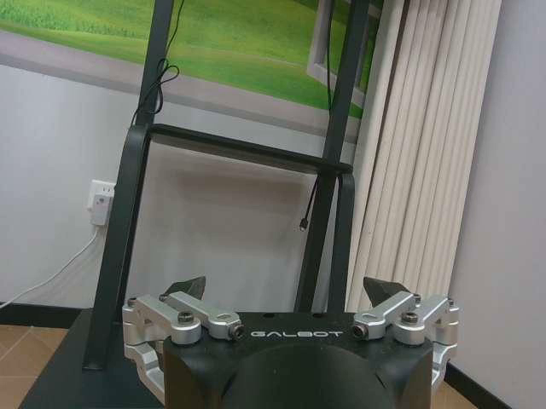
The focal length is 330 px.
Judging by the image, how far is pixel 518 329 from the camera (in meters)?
0.864

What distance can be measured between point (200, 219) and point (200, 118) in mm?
297

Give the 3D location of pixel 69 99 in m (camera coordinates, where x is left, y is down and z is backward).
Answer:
(0.535, -0.291, -0.888)

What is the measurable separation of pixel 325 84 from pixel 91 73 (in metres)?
0.675

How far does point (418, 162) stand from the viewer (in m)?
0.991

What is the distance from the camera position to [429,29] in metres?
0.964

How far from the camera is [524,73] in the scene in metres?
0.946

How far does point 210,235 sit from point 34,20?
72.6 centimetres

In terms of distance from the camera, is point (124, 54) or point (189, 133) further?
point (124, 54)

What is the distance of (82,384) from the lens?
0.601 m

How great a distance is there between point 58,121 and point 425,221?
1.083m

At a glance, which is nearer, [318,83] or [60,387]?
[60,387]

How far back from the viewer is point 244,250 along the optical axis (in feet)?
3.422

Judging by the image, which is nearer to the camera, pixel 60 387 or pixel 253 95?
pixel 60 387

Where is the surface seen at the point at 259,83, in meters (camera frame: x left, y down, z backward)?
(0.027, -0.372, -1.000)

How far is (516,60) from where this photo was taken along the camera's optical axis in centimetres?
97.5

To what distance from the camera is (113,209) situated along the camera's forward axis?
0.678 meters

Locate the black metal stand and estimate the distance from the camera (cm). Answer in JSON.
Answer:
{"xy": [229, 145], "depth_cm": 70.7}
